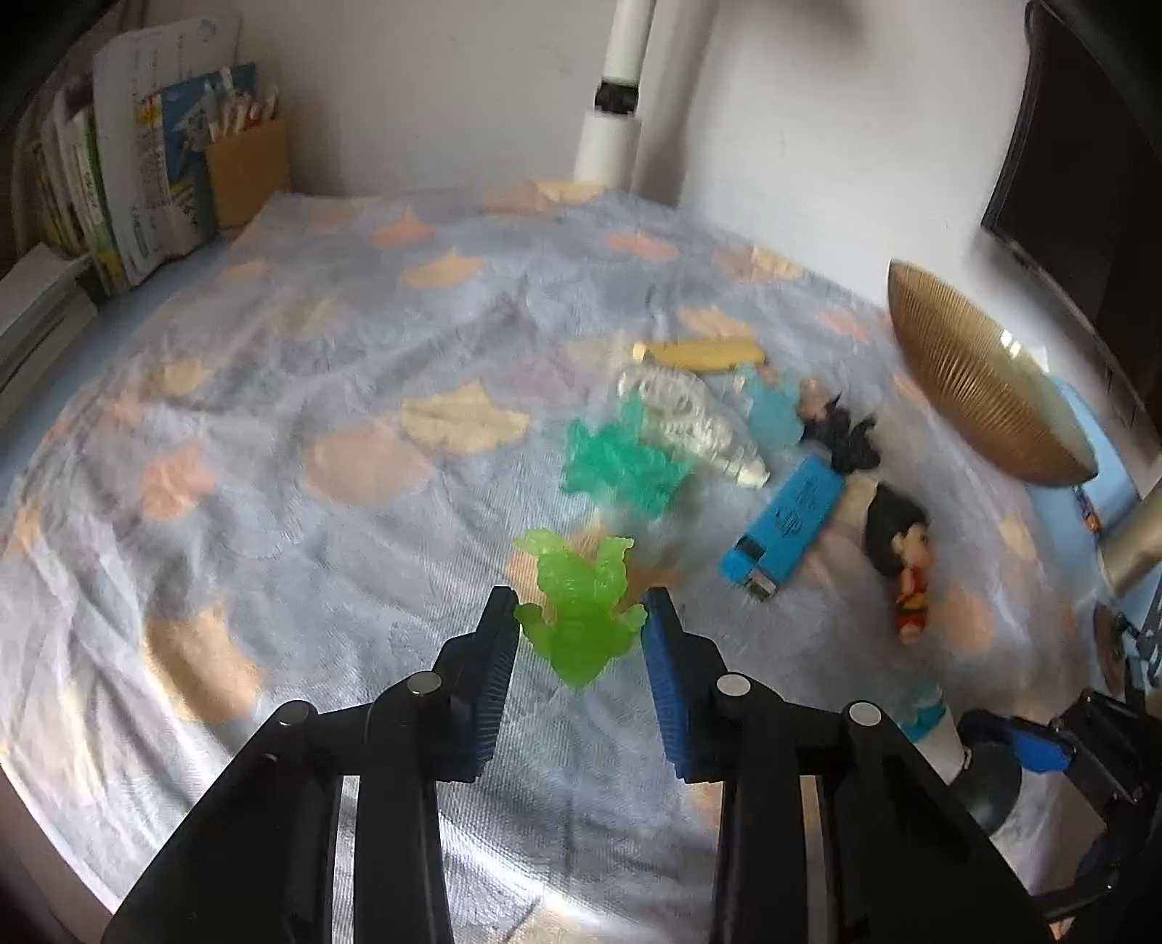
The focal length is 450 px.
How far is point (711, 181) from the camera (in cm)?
34.3
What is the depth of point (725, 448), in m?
0.182
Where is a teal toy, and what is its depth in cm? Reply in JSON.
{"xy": [625, 465], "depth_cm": 16.3}
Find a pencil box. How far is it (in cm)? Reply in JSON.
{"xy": [250, 177], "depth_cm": 28.3}
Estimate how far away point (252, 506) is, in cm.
14.1
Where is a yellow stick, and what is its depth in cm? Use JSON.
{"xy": [705, 353], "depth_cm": 22.7}
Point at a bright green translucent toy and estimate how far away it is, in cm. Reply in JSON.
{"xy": [582, 607], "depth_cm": 10.6}
